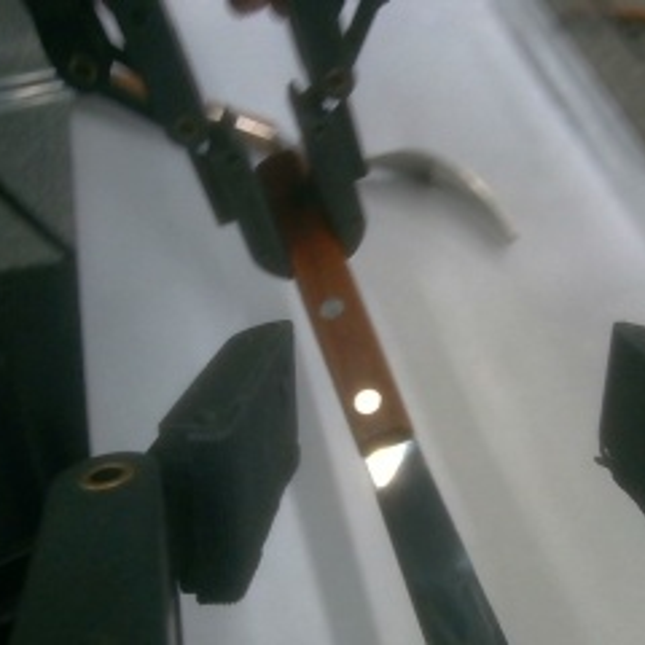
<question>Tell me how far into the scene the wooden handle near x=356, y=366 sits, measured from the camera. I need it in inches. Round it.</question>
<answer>about 5 inches</answer>
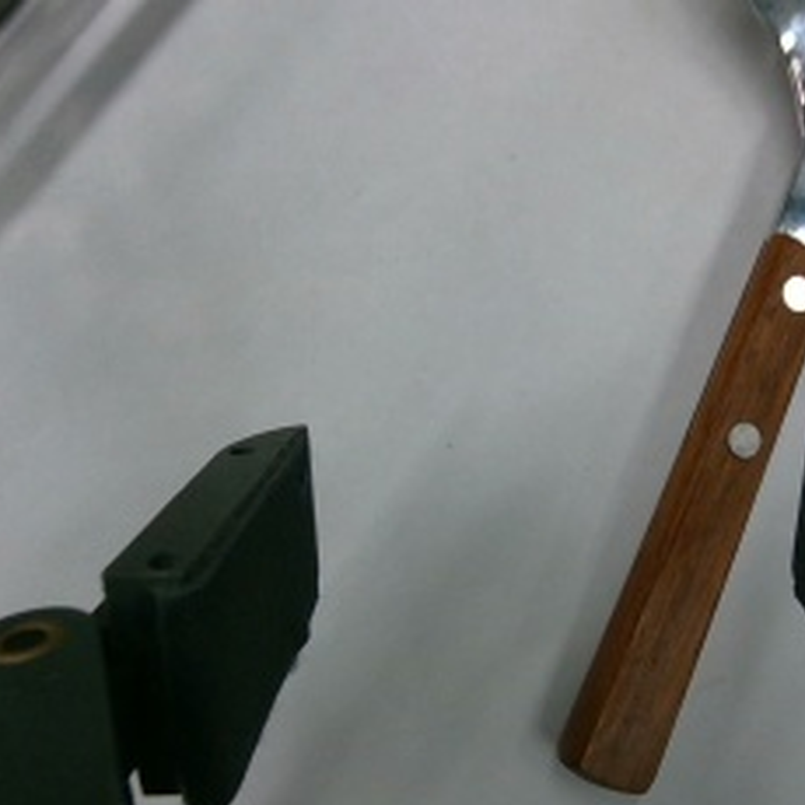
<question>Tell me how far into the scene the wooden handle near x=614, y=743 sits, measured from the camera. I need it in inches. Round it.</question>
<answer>about 5 inches</answer>
